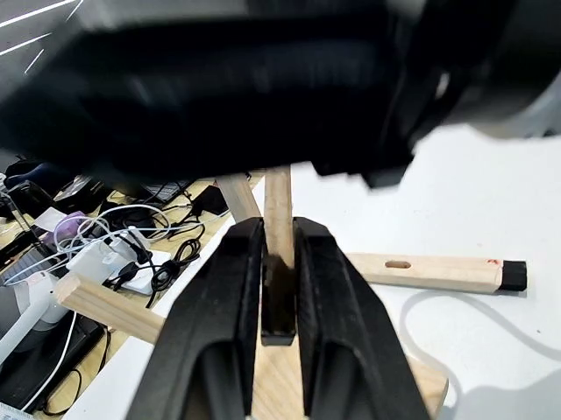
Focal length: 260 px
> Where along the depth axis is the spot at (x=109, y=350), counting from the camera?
about 47.2cm
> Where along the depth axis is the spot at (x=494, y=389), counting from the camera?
about 24.5cm
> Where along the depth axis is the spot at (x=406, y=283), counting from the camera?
about 34.5cm
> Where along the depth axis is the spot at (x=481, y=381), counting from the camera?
about 25.2cm
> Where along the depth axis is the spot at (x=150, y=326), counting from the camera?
about 23.7cm
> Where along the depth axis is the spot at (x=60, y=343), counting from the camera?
about 49.2cm
